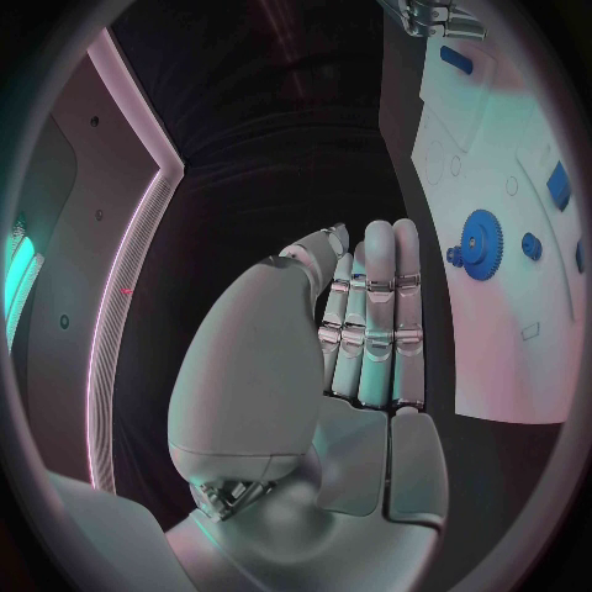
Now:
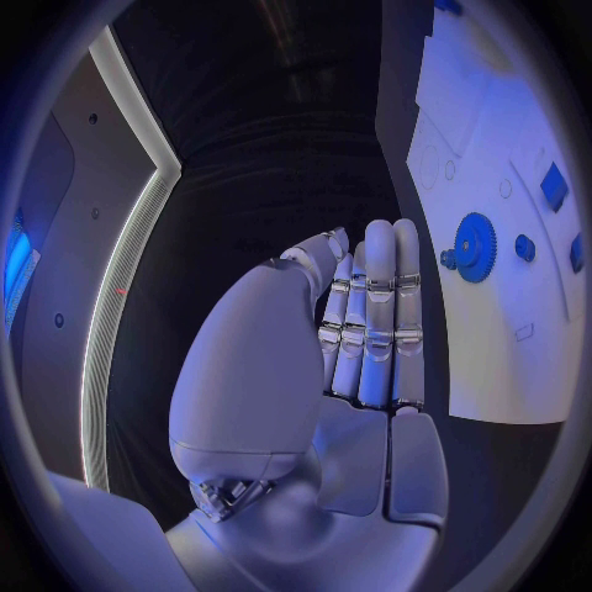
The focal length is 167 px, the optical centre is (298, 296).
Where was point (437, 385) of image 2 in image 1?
[442, 383]
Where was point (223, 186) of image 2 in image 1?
[227, 184]
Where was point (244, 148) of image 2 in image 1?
[247, 146]
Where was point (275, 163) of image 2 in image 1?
[278, 160]
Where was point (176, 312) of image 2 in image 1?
[182, 311]
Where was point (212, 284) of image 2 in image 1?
[217, 282]
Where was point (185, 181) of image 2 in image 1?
[188, 181]
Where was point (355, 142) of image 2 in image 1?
[359, 137]
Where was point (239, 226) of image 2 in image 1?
[244, 224]
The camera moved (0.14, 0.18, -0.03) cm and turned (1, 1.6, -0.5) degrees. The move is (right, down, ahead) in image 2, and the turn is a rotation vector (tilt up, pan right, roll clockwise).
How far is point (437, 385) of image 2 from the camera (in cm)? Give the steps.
In image 1: (442, 383)
Lens distortion: too large to triangulate
Estimated depth ≈ 18.9 cm
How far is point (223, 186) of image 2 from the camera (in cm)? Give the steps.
In image 1: (227, 184)
Lens distortion: too large to triangulate
Estimated depth ≈ 100.2 cm
